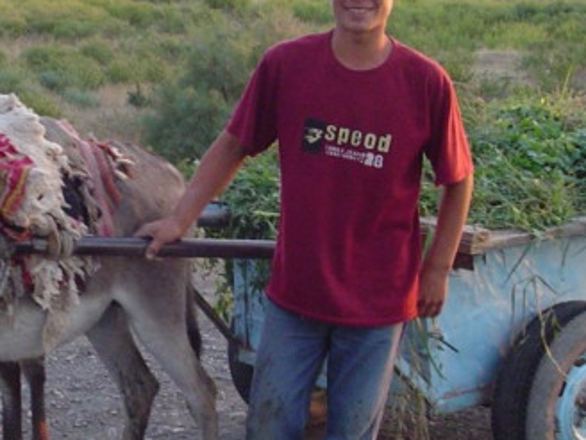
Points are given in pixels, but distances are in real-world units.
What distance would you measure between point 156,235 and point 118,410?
6.50 ft

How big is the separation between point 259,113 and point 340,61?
1.13 feet

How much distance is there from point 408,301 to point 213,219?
3.75ft

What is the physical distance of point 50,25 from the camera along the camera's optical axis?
2766 centimetres

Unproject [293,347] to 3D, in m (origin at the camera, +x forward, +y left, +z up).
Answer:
(4.36, 0.00, -0.45)

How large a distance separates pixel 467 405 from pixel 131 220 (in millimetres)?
1516

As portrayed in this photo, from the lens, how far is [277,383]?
4.38m

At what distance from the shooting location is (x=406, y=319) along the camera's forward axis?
14.1 ft

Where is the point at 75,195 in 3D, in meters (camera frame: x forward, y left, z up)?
(4.62, 0.81, 0.09)

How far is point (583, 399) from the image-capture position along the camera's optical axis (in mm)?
5181

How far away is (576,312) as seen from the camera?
5073mm

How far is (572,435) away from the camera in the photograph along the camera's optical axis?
17.0 feet

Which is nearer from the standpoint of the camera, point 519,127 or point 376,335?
point 376,335

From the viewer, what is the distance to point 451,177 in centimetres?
417

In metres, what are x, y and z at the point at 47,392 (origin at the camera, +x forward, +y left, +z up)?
(6.33, 1.26, -0.89)

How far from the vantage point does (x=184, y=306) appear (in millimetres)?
4958

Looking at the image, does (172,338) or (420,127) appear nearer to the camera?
(420,127)

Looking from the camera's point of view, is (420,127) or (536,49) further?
(536,49)

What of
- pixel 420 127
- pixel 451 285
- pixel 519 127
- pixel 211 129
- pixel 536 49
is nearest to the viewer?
pixel 420 127

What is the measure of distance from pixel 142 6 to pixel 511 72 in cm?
1386

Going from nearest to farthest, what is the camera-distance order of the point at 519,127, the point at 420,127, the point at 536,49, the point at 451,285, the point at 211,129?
the point at 420,127 < the point at 451,285 < the point at 519,127 < the point at 211,129 < the point at 536,49

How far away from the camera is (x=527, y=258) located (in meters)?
5.08

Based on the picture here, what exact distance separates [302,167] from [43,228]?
2.99 ft
